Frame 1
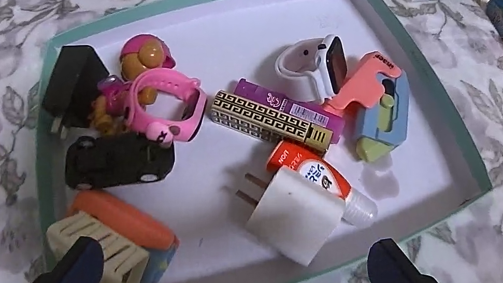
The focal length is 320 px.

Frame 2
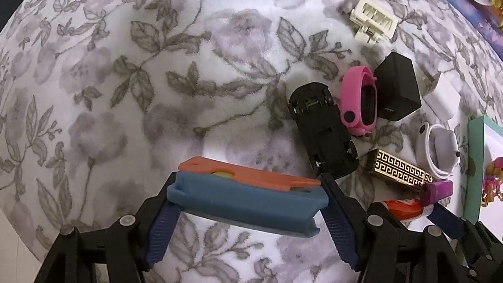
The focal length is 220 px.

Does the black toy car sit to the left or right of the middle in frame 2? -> Right.
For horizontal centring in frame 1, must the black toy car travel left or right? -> Right.
